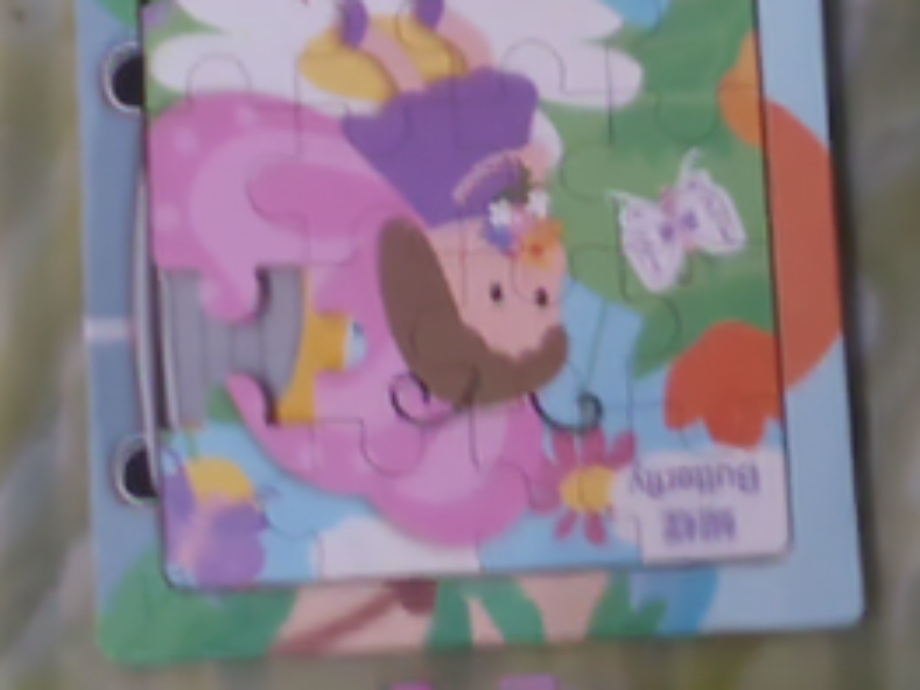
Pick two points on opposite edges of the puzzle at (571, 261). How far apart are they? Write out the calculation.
True size ≈ 14.4 cm
Edge pixels: (89, 281), (834, 251)
Apparent size = √((834 - 89)² + (281 - 251)²) = 746 px
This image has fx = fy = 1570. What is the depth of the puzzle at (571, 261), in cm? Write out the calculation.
Distance = focal length × true size / apparent size = 1570 × 14.4 / 746 = 30.3 cm
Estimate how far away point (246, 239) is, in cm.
30.5
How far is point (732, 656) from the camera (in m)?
0.30
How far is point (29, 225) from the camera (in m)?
0.31
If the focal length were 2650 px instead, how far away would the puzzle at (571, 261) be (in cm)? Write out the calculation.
Distance = focal length × true size / apparent size = 2650 × 14.4 / 746 = 51.2 cm
